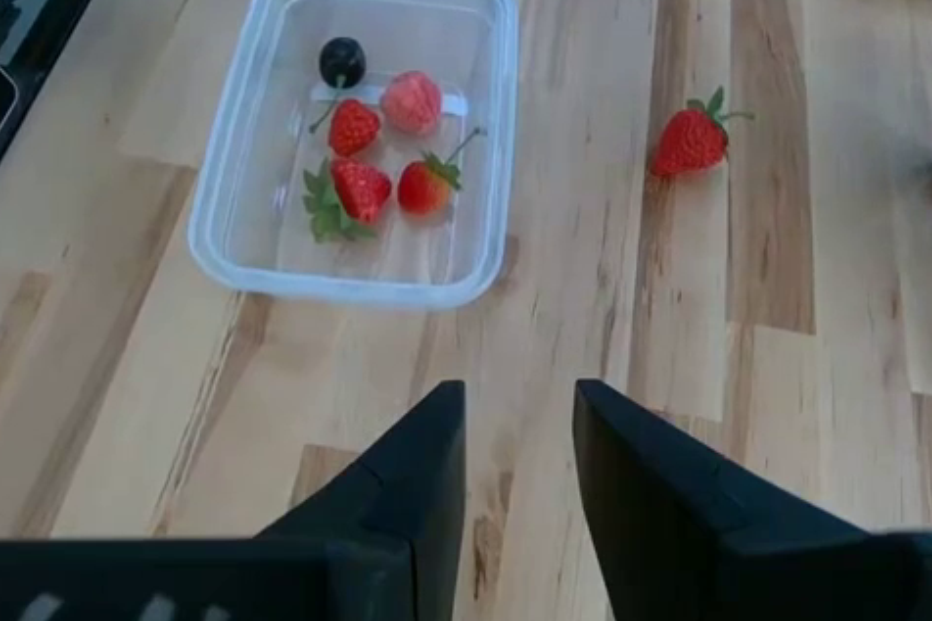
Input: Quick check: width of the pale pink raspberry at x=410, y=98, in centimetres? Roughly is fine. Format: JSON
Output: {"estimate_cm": 3}
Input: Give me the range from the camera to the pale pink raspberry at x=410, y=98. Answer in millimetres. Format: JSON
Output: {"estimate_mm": 309}
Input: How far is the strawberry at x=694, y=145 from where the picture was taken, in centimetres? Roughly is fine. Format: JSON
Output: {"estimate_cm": 31}
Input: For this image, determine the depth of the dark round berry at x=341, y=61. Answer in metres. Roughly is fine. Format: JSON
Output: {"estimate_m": 0.32}
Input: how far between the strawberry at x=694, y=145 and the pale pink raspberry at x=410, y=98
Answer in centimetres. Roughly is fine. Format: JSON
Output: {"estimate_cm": 14}
